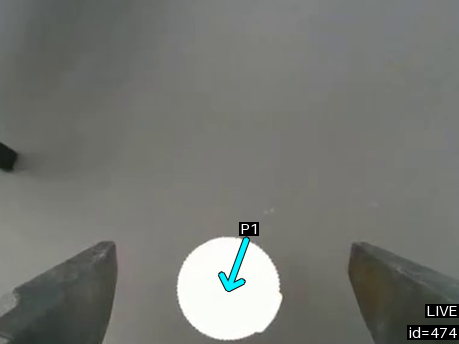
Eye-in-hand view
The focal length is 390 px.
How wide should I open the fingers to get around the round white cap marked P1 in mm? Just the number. 28
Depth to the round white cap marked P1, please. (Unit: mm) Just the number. 105
